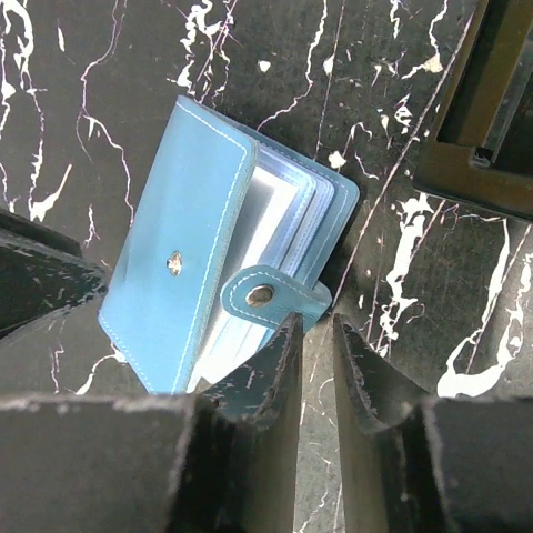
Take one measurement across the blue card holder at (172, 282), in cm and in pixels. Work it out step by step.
Physical size ≈ 8.7 cm
Edge pixels: (129, 230), (330, 303)
Apparent size = √((330 − 129)² + (303 − 230)²) = 214 px
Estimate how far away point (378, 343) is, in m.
0.176
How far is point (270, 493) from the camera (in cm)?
6.3
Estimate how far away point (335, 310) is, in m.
0.179
